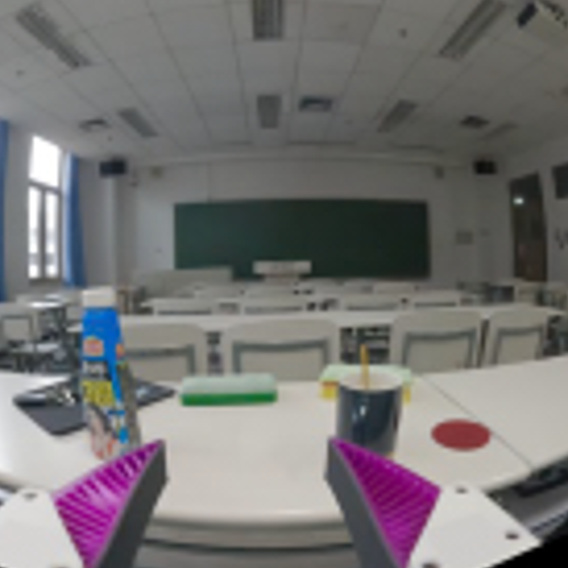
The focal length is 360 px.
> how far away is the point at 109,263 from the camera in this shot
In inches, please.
224.1in.
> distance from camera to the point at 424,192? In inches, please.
259.3in.
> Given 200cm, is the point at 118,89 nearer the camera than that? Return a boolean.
False
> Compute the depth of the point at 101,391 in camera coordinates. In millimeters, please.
352mm.
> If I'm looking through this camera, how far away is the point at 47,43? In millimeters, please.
2031mm.
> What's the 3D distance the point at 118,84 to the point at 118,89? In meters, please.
0.109m.
